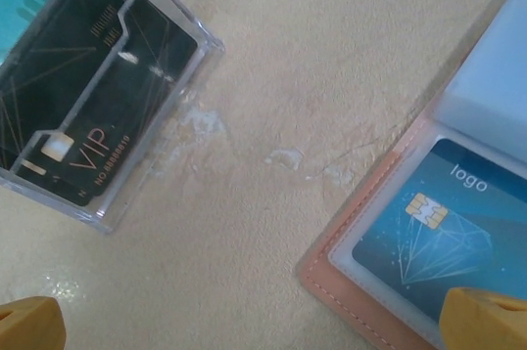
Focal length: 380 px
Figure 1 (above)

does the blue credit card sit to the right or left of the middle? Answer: right
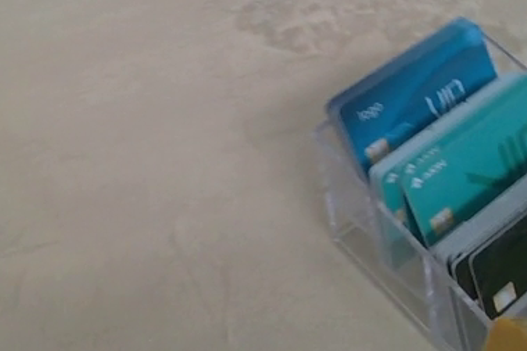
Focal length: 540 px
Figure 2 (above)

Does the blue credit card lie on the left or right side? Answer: right
